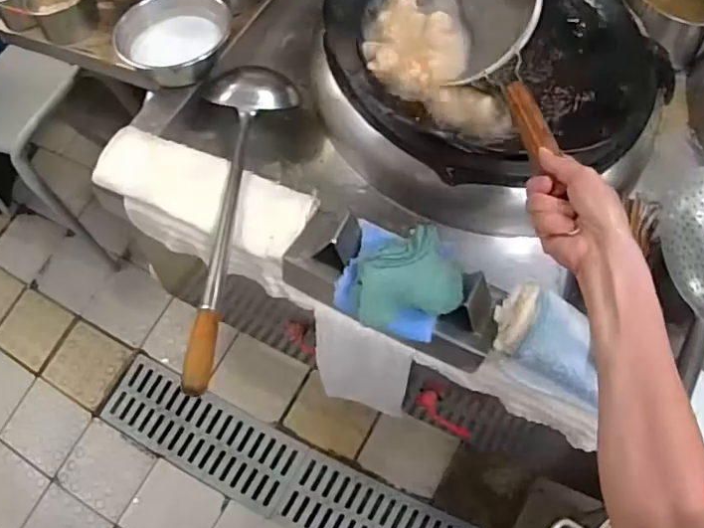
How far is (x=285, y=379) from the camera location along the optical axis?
151.6 cm

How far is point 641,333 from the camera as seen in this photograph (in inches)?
16.81

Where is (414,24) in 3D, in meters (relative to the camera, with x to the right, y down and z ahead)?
(0.096, -0.328, 0.805)

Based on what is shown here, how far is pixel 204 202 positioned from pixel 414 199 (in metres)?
0.309

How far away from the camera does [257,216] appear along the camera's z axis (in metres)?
0.735

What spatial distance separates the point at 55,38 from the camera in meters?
0.910

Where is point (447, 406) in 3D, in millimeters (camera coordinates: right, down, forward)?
(149, 213, 910)

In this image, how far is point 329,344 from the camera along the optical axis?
81.0 cm

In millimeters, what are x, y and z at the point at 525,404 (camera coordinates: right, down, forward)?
(206, 161, 684)

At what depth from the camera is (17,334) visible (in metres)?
1.578

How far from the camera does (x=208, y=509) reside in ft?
4.525

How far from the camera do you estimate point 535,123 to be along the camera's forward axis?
591 mm

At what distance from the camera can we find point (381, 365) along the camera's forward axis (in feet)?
2.551

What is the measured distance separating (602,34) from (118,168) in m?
0.737
